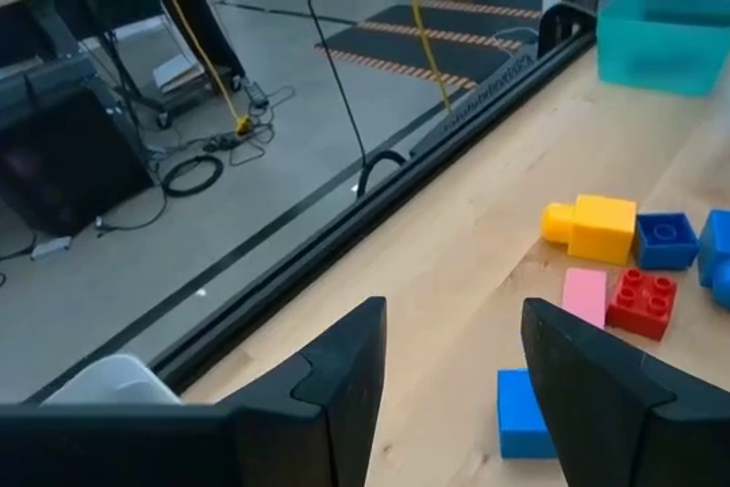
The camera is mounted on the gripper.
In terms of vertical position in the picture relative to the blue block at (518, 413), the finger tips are further up.
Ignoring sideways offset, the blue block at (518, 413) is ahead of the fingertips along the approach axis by 6 centimeters.
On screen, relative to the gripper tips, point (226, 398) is lower.
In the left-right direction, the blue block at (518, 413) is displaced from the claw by 4 centimeters to the right.
